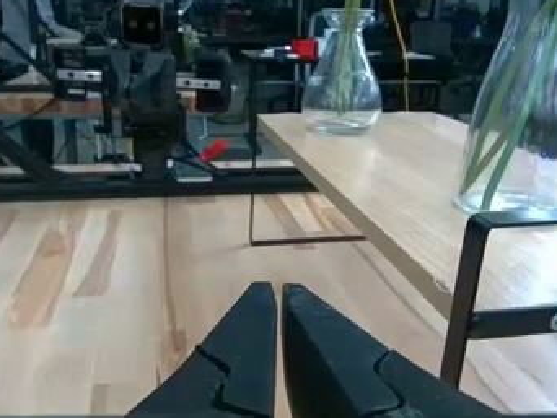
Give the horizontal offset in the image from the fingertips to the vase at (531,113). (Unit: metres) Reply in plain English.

Roughly 0.125 meters to the right.

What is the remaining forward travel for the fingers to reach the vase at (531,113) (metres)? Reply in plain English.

Estimated 0.150 meters.

